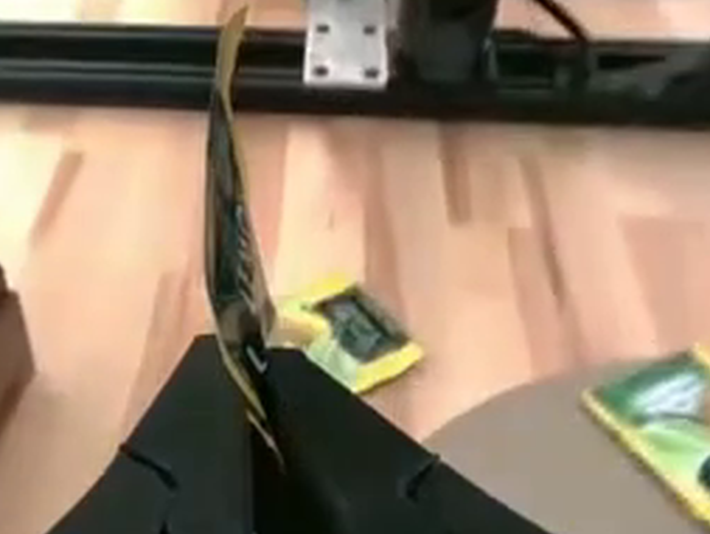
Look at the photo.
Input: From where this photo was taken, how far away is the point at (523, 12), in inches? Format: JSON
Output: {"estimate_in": 24.7}
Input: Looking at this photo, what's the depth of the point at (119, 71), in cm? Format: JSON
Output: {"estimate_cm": 55.4}
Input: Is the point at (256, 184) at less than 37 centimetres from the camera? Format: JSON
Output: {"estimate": false}
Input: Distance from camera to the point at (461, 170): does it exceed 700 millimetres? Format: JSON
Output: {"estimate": false}
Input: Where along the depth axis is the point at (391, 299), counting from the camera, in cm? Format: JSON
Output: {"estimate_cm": 45.0}
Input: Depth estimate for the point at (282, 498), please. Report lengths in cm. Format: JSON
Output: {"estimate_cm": 8.9}
